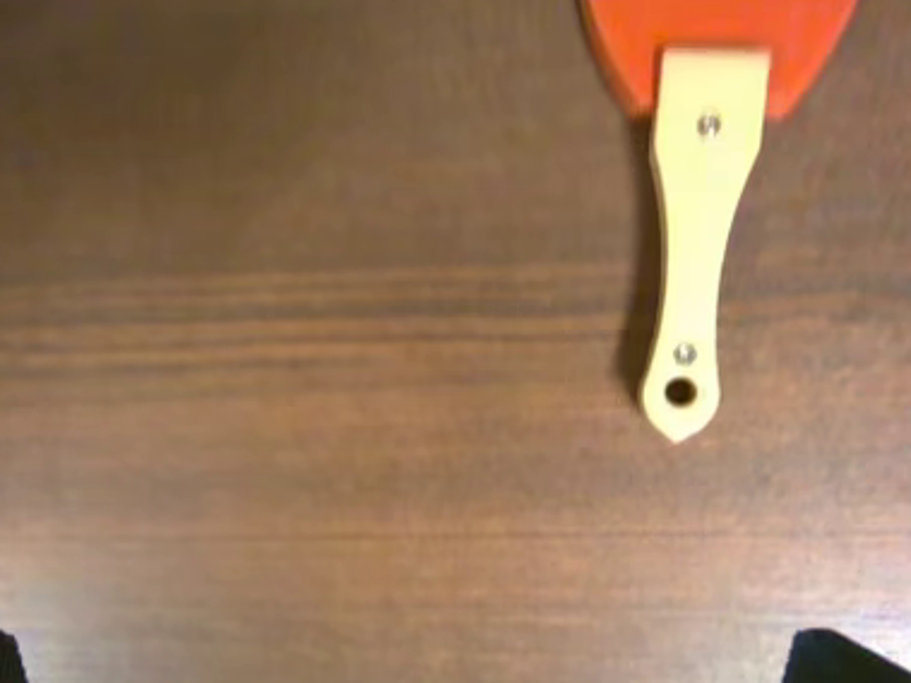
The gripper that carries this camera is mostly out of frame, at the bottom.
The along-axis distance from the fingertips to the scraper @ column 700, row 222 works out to 0.188 m.
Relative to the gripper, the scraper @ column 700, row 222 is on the right.
